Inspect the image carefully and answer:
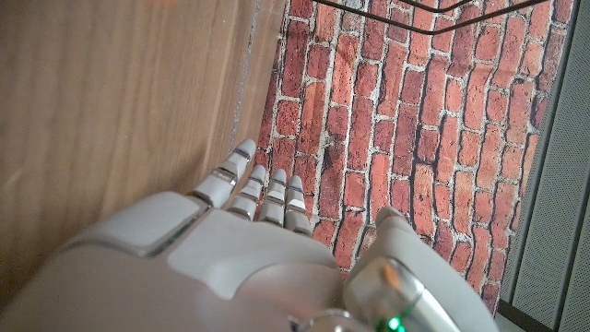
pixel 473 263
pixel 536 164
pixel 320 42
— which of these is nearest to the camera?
pixel 320 42

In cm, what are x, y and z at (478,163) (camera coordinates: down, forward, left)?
(-2.6, 60.2, -52.7)

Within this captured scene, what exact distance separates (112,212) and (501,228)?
875mm

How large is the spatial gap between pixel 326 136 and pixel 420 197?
12.20 inches

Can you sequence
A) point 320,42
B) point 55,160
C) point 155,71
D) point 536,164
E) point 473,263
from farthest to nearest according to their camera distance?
1. point 536,164
2. point 473,263
3. point 320,42
4. point 155,71
5. point 55,160

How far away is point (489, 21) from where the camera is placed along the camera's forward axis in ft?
1.900

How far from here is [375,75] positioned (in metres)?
0.563

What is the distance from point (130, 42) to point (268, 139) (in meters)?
0.448

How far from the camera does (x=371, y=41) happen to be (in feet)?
1.815

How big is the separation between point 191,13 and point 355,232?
0.528 meters

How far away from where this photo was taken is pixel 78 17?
68 mm

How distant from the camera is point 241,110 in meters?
0.299

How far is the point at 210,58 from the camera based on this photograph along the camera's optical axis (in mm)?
169

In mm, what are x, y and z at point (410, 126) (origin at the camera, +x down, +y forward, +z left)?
(-121, 580, -316)

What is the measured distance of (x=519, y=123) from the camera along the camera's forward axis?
0.602 metres

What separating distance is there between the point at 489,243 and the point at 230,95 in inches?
30.88

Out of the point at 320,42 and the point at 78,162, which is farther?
the point at 320,42

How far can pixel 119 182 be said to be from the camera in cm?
10.0

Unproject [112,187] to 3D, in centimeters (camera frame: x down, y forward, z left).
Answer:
(0.6, 9.7, 8.7)

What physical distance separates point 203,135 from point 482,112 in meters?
0.758

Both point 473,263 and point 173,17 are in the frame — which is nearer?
point 173,17

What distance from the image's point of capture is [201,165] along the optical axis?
0.643 ft

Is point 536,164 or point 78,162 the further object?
point 536,164
